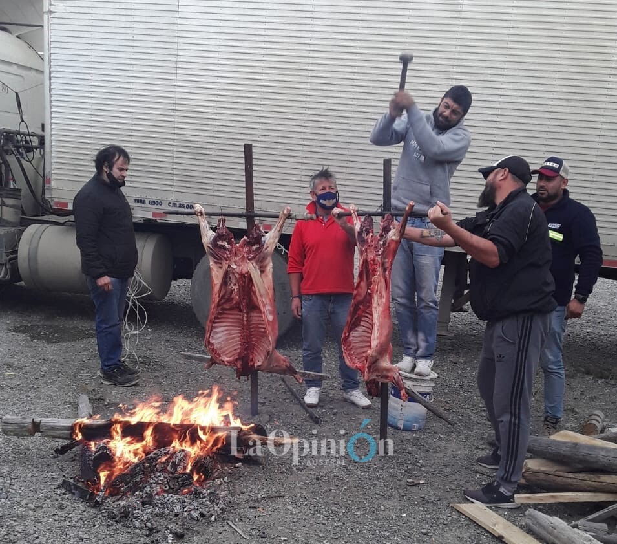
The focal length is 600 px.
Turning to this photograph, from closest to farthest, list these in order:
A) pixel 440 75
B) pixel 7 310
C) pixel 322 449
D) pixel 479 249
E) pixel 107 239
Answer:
pixel 479 249 < pixel 322 449 < pixel 107 239 < pixel 440 75 < pixel 7 310

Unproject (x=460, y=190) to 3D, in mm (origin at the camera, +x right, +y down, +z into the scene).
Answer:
(1674, -894, 6555)

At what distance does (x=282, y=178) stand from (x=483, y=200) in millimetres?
3346

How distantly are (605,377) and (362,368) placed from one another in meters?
3.94

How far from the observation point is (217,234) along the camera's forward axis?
404cm

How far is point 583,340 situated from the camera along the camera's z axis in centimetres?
841

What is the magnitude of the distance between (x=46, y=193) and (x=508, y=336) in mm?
6069

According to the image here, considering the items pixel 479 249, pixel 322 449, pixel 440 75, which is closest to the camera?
pixel 479 249

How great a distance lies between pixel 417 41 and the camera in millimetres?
6344

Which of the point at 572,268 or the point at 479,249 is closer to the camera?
the point at 479,249

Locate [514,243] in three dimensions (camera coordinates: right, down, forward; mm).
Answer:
(1197, -165, 3467)

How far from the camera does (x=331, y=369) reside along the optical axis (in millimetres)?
6496

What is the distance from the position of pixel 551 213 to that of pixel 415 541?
8.98 feet

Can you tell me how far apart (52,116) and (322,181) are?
4.25 metres

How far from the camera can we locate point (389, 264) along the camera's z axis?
3871 millimetres

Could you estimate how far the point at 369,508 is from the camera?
3.66 meters

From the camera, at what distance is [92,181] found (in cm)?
534

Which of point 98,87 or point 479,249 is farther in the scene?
point 98,87

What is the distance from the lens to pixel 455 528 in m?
3.50

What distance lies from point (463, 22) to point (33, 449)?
18.5 feet

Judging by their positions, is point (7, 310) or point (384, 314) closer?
point (384, 314)

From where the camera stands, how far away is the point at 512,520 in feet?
11.8

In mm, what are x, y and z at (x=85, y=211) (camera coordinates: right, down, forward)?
(-1951, -532, 5227)
